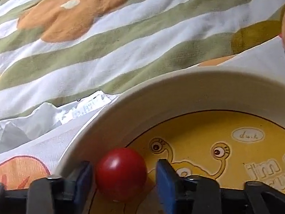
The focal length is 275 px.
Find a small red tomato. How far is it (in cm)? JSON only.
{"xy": [121, 174], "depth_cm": 15.5}
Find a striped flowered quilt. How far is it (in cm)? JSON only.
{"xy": [54, 4], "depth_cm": 67.2}
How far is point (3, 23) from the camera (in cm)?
67.8
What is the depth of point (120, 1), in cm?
63.0
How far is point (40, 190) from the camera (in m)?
0.095
